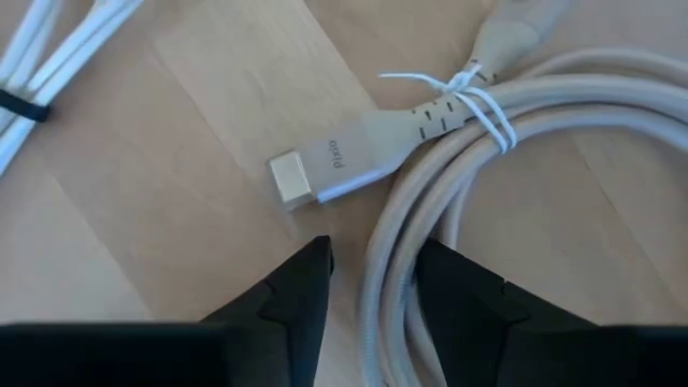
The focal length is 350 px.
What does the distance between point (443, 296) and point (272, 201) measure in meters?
0.054

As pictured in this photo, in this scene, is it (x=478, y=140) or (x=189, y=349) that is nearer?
(x=189, y=349)

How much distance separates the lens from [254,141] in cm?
10.2

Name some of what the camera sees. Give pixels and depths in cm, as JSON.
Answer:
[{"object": "connector", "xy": [321, 170], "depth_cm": 9.4}]

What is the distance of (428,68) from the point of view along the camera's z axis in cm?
10.3

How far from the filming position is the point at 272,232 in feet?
0.337

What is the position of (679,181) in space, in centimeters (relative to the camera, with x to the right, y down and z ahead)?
(10.6, -0.4, 10.9)

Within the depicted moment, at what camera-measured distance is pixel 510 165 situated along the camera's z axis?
0.342 ft

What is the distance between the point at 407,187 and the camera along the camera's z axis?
0.306 ft

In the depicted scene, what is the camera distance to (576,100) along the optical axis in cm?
9.6

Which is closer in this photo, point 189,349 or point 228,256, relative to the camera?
point 189,349

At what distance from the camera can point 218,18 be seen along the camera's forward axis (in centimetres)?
10.0

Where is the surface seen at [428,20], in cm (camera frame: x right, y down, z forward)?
(2.6, -5.2, 10.4)

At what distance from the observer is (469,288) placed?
0.072 meters

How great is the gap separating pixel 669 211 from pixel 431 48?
0.297 ft

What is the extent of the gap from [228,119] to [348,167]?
0.039 m
